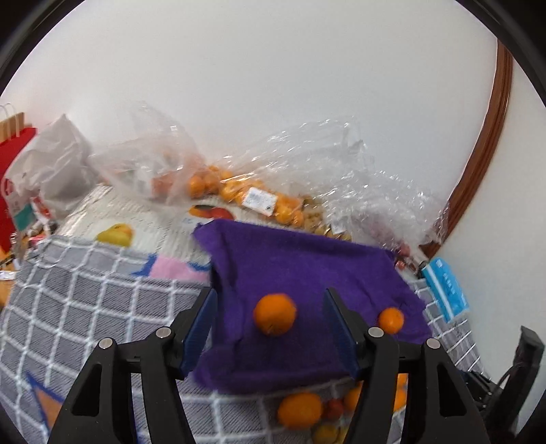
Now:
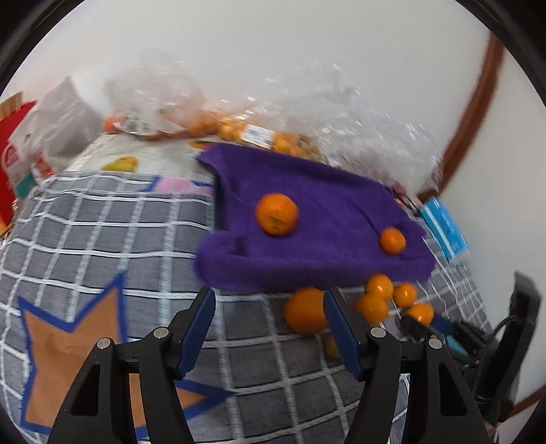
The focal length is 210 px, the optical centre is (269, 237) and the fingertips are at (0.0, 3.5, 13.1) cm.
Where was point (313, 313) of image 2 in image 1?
[304, 417]
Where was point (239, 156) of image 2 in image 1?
[238, 233]
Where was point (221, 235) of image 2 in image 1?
[218, 351]
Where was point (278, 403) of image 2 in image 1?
out of view
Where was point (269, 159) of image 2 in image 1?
[269, 236]
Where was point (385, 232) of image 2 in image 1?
[384, 312]
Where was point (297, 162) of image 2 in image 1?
[297, 238]
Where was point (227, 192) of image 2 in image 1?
[224, 283]
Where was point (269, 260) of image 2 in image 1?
[265, 374]
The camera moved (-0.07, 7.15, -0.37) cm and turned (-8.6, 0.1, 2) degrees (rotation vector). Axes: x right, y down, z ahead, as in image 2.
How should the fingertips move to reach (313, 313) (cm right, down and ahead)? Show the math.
In image 1: (304, 417)
Lens distortion: too large to triangulate
Depth by eye: about 15.0 cm
Right of the camera: about 3.4 cm
Down from the camera: about 5.8 cm
Offset = (right, down, depth) - fingertips = (3.4, 5.8, 15.0) - (0.0, 3.5, 13.1) = (3.4, 2.3, 1.9) cm
Is that point where the fingertips would close? no
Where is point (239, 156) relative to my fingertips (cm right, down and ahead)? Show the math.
In image 1: (238, 233)
Lens distortion: too large to triangulate
Depth by eye: about 28.4 cm
Right of the camera: about -4.3 cm
Down from the camera: about -11.7 cm
Offset = (right, down, depth) - fingertips = (-4.3, -11.7, 28.4) - (0.0, 3.5, 13.1) = (-4.3, -15.2, 15.3) cm
Is that point where the fingertips would close? no
